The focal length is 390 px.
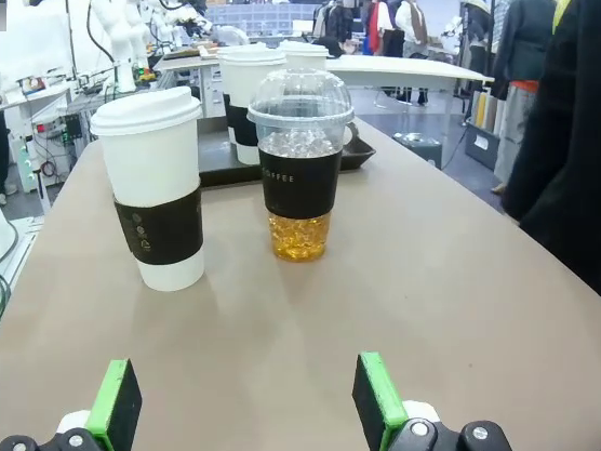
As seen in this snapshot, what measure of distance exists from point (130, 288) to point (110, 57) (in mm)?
2230

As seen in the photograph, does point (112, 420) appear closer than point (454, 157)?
Yes

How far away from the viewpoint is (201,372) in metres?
0.261

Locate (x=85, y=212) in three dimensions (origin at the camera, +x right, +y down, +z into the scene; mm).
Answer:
(-287, -20, 471)

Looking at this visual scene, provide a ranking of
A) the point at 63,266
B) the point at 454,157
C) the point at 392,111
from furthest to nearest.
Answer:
the point at 392,111, the point at 454,157, the point at 63,266

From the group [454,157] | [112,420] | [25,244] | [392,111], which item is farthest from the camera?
[392,111]

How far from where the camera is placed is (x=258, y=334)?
29.6 centimetres

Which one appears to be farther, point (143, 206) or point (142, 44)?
point (142, 44)

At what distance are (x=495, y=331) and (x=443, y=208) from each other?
22.2cm

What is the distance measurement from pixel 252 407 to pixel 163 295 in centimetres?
14.4

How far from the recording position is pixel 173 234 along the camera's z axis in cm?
30.8

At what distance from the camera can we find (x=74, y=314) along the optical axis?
305 mm

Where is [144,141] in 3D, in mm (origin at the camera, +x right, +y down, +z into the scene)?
(-110, -60, 257)

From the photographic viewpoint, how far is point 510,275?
36.1 cm

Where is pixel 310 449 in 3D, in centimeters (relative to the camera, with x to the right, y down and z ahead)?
(0.7, 13.5, 21.0)

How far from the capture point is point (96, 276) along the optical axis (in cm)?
35.4

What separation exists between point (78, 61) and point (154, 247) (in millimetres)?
2475

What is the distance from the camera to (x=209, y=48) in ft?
7.684

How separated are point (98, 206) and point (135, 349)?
11.27 inches

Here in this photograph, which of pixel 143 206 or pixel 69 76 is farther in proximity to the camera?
pixel 69 76

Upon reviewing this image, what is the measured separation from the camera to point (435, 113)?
4692 millimetres

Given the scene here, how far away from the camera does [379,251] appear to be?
39.9 cm

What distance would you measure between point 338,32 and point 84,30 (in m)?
4.653
